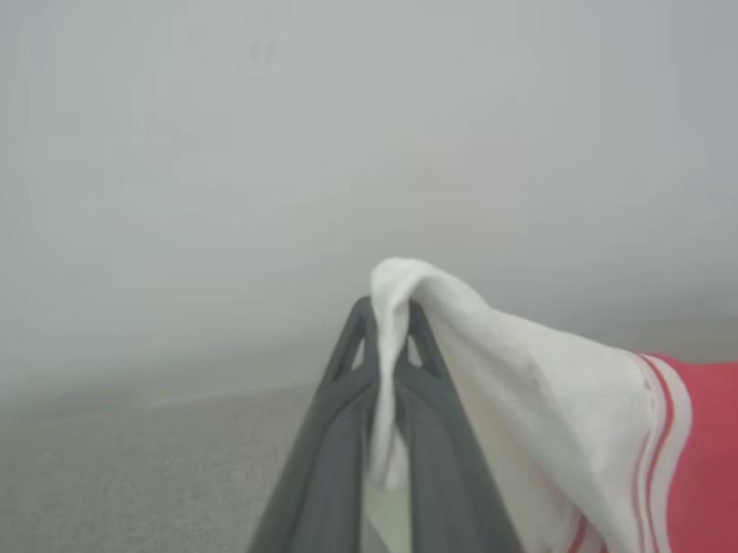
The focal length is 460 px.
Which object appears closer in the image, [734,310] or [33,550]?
[33,550]

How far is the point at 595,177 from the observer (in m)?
0.48

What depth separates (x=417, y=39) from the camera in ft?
1.29

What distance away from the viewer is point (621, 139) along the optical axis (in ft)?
1.51

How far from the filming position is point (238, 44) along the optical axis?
384 millimetres

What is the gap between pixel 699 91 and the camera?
17.16 inches

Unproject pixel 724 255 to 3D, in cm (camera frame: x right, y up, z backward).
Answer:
(47.8, 2.9, -56.5)

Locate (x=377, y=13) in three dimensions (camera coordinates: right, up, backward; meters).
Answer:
(0.007, 0.222, -0.378)

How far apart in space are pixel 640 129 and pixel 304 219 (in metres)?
0.37

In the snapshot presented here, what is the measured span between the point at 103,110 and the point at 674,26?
52.9cm

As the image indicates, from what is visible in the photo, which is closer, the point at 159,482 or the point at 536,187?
the point at 159,482

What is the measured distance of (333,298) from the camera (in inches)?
21.37

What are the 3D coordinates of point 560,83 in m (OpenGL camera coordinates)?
(0.185, 0.188, -0.423)

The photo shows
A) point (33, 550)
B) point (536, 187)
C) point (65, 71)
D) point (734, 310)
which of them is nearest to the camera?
point (33, 550)

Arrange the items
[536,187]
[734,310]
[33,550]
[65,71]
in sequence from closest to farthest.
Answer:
1. [33,550]
2. [65,71]
3. [536,187]
4. [734,310]

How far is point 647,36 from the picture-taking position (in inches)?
15.83

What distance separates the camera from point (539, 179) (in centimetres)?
47.8

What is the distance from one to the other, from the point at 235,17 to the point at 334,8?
0.262 feet

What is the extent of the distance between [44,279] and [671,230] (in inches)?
28.41

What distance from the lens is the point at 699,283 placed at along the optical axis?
591mm

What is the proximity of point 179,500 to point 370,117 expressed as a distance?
35.0 centimetres

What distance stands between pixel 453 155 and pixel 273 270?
0.758 ft

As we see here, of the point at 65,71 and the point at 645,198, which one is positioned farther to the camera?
the point at 645,198
